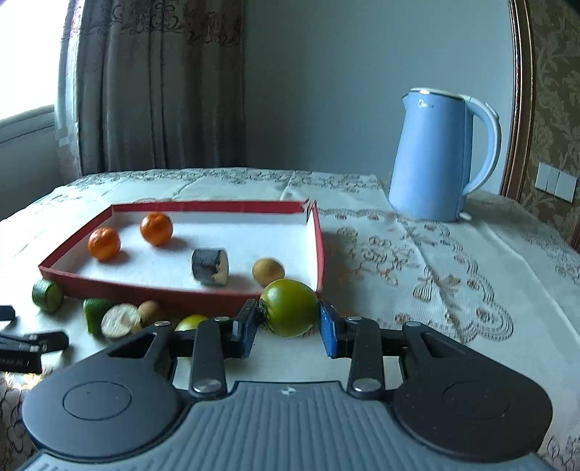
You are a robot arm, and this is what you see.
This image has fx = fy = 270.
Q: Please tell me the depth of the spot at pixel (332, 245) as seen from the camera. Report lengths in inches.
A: Along the camera's viewing axis, the spot at pixel (332, 245) is 13.5 in out.
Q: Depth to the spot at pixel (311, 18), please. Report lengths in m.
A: The spot at pixel (311, 18) appears at a camera distance of 0.936 m.
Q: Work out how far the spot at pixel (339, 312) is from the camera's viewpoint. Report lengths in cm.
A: From the viewpoint of this photo, the spot at pixel (339, 312) is 23.5 cm away.
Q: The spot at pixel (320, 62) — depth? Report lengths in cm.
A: The z-distance from the camera to the spot at pixel (320, 62) is 101.7 cm.
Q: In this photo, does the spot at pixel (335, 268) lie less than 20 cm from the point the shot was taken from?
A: No
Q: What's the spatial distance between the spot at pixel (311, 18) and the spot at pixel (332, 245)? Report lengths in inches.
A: The spot at pixel (311, 18) and the spot at pixel (332, 245) sit about 46.9 in from each other.
